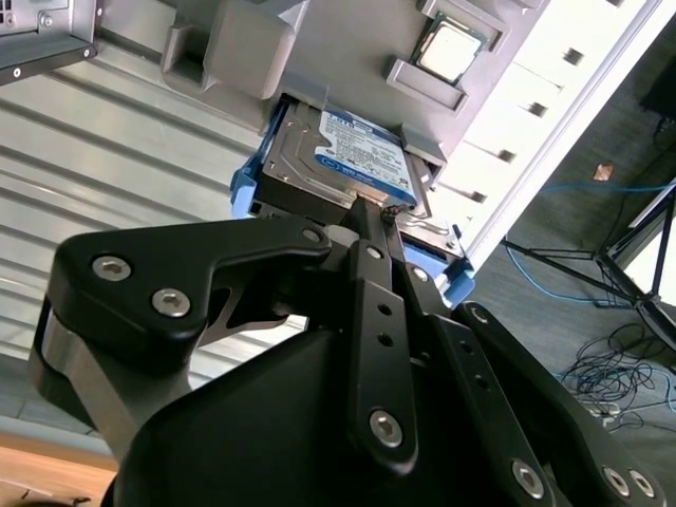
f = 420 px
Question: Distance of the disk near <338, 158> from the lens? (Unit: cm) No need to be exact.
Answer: 22 cm

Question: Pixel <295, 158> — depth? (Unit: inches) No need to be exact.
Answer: 8 in

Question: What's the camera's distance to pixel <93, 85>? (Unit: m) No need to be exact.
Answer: 0.30 m

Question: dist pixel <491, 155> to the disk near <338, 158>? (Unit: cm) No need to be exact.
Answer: 17 cm

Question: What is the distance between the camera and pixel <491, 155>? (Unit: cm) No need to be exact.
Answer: 33 cm

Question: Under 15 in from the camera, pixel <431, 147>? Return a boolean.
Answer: true

